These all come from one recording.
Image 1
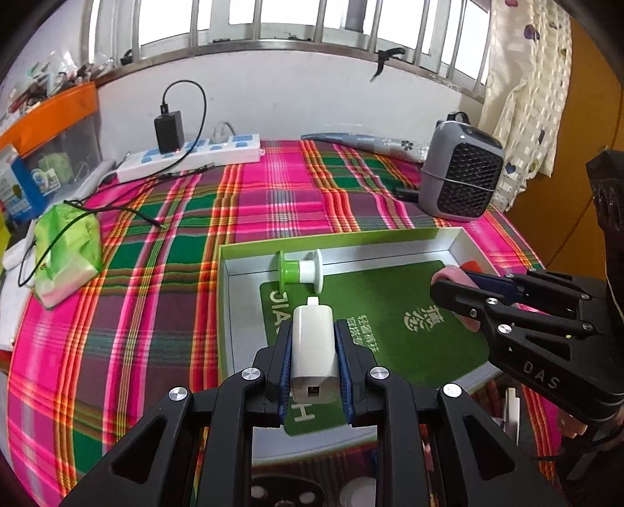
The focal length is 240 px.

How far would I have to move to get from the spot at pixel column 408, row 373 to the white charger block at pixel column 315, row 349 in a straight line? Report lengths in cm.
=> 9.4
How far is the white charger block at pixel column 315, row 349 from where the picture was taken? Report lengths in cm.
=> 9.7
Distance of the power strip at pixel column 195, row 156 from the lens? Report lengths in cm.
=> 30.8
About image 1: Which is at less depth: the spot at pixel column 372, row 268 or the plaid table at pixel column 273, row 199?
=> spot at pixel column 372, row 268
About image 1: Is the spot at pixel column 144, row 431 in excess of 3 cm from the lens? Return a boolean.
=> True
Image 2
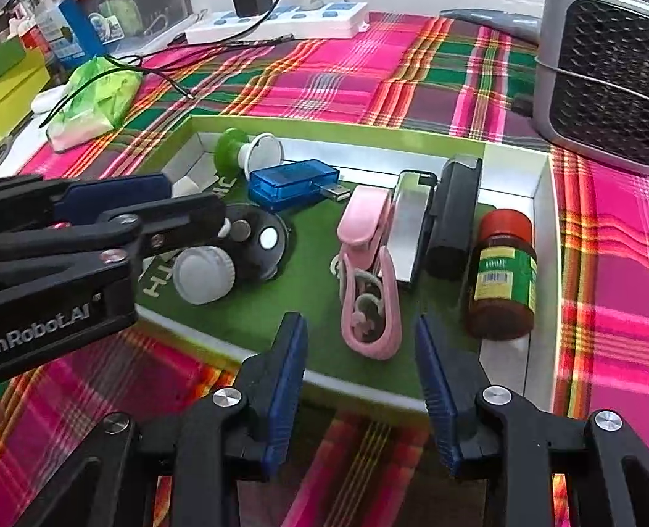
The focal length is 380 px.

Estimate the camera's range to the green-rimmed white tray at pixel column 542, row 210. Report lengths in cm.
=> 17.0
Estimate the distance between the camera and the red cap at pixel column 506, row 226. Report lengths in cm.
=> 15.4
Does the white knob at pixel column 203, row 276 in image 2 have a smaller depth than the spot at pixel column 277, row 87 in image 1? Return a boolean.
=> True
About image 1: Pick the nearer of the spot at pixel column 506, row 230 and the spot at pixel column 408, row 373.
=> spot at pixel column 408, row 373
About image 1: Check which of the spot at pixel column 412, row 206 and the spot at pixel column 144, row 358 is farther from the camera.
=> spot at pixel column 412, row 206
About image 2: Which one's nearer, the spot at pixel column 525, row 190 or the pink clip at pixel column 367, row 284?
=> pink clip at pixel column 367, row 284
